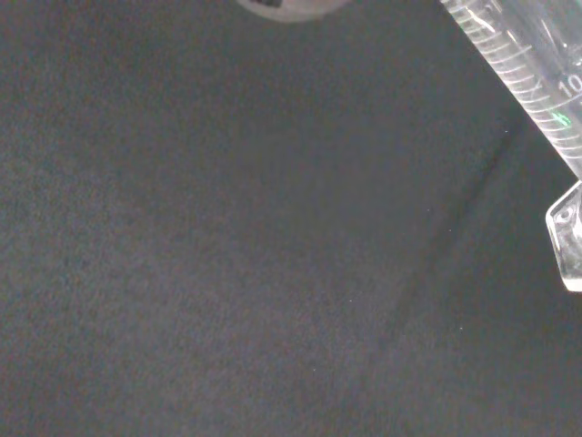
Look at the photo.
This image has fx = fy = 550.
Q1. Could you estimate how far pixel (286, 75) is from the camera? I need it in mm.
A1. About 278 millimetres

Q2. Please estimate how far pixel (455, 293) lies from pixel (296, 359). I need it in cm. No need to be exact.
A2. About 10 centimetres

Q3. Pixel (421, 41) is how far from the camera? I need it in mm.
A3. About 291 millimetres

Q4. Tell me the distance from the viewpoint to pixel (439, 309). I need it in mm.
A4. About 329 millimetres

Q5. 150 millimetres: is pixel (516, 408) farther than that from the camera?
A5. Yes

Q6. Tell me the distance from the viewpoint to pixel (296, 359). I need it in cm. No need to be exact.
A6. About 31 centimetres

